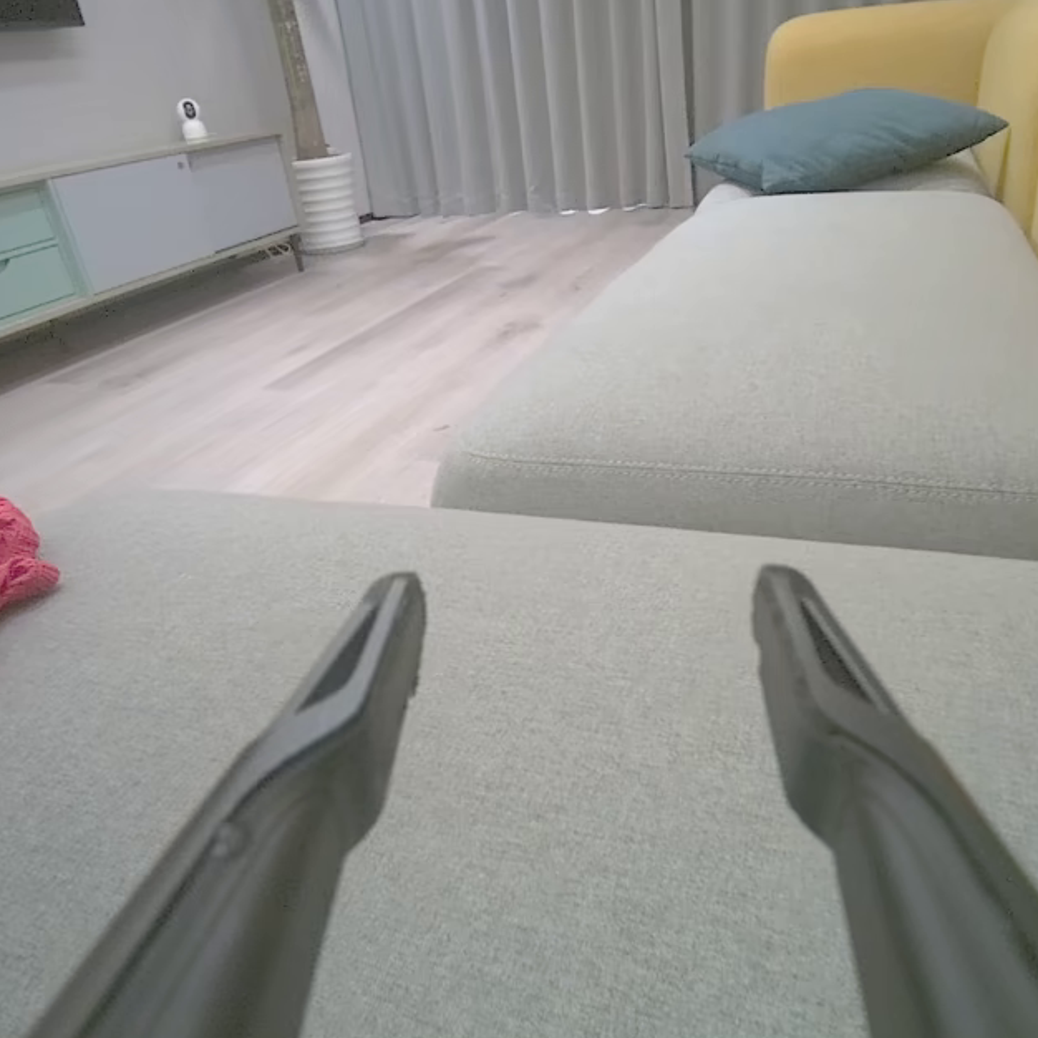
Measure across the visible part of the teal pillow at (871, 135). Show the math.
Real size: about 52.4 cm
Edges: (709, 170), (983, 111)
Size in pixels = sqrt((983 - 709)^2 + (170 - 111)^2) = 280 px
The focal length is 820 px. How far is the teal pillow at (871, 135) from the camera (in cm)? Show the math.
Distance from the camera = focal length * real size / size in pixels = 820 * 52.4 / 280 = 153.5 cm
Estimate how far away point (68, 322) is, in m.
2.75
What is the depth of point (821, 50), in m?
2.48
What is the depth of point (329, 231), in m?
3.38
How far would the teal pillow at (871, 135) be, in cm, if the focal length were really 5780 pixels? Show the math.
Distance from the camera = focal length * real size / size in pixels = 5780 * 52.4 / 280 = 1081.7 cm
